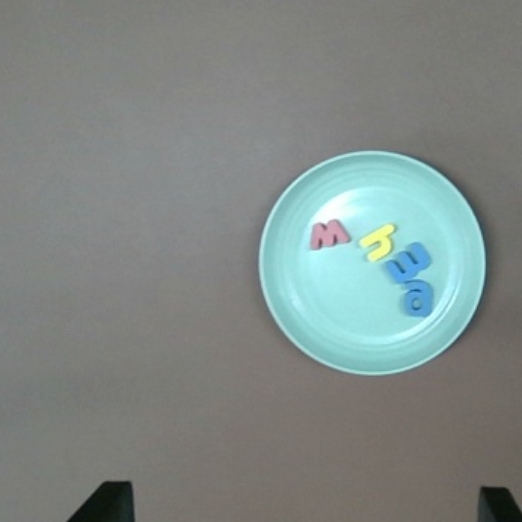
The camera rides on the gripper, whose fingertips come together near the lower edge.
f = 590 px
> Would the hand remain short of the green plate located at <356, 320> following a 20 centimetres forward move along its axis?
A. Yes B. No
A
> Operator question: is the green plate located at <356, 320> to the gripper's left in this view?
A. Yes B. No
B
